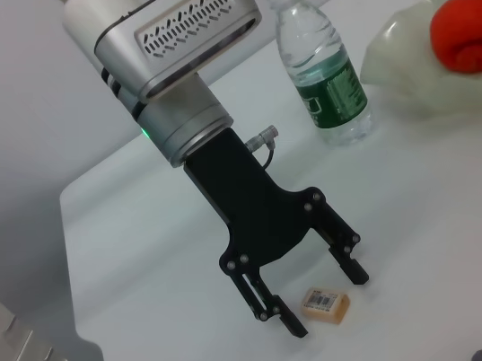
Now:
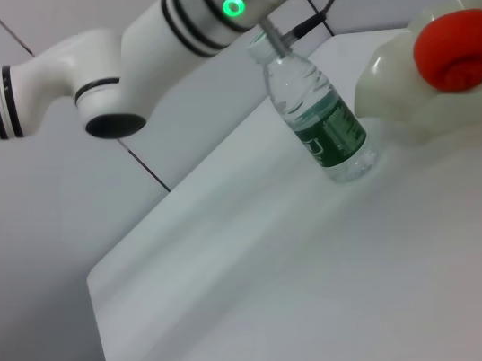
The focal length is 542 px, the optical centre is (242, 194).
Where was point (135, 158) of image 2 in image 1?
hidden
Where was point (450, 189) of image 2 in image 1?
[440, 172]
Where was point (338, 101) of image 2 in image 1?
[346, 63]
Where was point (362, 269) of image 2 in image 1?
hidden
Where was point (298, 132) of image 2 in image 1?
[300, 88]
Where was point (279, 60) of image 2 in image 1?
[295, 9]
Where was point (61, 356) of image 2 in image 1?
[24, 267]
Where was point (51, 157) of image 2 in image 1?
[39, 66]
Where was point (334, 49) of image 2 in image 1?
[350, 4]
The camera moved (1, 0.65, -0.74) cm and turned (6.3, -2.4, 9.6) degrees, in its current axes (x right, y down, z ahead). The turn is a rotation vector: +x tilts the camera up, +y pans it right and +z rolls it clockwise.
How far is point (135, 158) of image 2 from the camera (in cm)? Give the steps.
Same point in image 1: hidden, so can't triangulate
Estimated depth ≈ 92.9 cm
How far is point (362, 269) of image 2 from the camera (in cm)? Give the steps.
Same point in image 1: hidden, so can't triangulate
Estimated depth ≈ 47.0 cm
